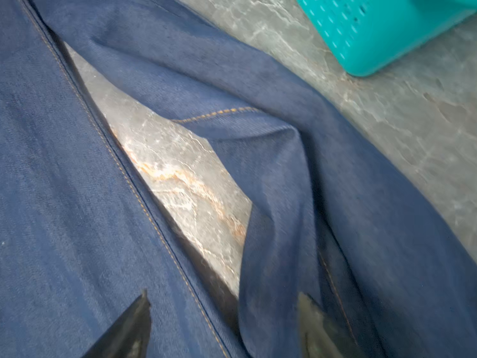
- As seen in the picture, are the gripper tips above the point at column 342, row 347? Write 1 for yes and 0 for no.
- 1
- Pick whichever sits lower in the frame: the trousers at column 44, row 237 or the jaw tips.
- the jaw tips
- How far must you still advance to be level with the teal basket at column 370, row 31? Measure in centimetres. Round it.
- 9 centimetres
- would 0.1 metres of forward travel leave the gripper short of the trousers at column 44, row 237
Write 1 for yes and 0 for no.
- 0
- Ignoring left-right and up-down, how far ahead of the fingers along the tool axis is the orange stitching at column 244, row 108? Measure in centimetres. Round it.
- 8 centimetres
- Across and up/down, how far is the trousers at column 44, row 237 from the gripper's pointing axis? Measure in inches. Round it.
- left by 6 inches, then down by 1 inch
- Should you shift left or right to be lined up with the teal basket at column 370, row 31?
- right
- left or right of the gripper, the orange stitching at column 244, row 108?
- right
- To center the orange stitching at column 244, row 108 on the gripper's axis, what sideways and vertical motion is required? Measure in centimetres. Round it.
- right by 2 centimetres, then up by 7 centimetres
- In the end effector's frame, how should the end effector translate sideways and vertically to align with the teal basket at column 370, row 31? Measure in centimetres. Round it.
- right by 9 centimetres, then up by 11 centimetres
